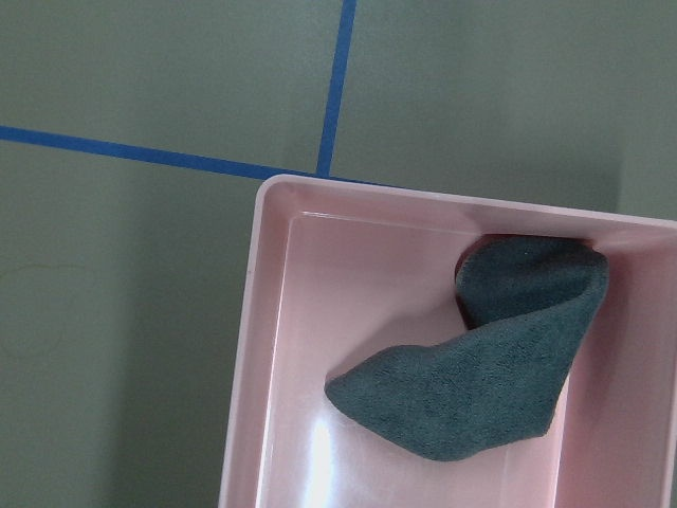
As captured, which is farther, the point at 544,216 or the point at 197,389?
the point at 197,389

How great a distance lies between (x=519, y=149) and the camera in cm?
36.9

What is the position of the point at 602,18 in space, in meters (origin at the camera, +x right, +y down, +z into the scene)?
(0.201, -0.179, 0.373)

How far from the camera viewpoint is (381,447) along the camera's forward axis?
0.364 meters

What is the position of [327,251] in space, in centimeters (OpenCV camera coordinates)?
(-0.9, -0.1, 36.2)

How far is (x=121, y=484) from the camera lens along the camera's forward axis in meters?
0.358

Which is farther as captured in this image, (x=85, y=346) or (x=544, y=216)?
(x=85, y=346)

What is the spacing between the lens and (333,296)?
1.188 feet

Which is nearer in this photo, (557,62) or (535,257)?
(535,257)

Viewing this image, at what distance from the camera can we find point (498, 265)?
13.76 inches

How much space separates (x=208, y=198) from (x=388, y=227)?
135 mm

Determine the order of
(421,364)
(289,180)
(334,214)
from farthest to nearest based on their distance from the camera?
(334,214), (421,364), (289,180)

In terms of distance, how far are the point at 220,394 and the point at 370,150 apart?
0.212 metres

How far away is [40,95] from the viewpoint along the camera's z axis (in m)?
0.362

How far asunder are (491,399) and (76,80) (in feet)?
1.222

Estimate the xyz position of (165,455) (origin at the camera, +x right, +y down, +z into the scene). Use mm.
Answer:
(-128, 149, 359)

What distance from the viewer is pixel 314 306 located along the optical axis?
362mm

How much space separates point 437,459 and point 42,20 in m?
0.429

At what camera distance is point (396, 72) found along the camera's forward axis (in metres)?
0.368

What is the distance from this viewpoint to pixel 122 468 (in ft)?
1.175

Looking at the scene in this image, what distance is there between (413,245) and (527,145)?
11.5 cm

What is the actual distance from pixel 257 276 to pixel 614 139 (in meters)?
0.290

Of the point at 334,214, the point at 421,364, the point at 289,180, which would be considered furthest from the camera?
the point at 334,214
